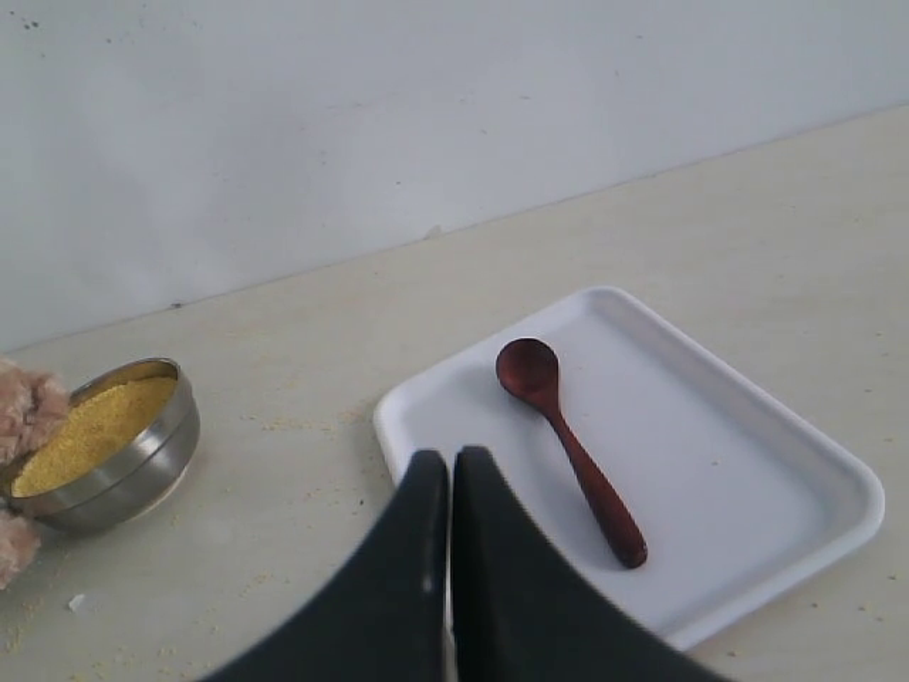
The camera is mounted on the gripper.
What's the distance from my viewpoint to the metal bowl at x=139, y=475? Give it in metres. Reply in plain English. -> About 0.469 metres from the camera.
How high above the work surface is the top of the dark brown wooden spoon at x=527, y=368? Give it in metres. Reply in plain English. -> Its top is 0.021 metres up.
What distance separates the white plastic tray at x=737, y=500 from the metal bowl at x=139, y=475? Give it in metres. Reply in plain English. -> Best guess: 0.369 metres.
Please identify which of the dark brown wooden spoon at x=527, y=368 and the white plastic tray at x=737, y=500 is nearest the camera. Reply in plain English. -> The white plastic tray, I think.
